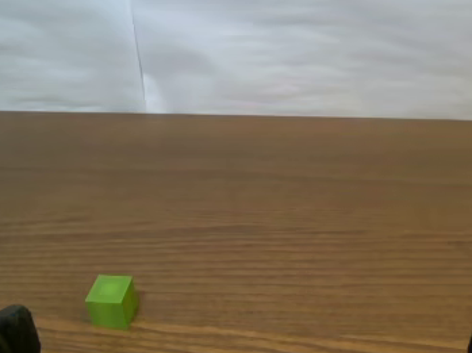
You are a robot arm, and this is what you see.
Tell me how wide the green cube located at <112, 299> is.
Approximately 36 millimeters.
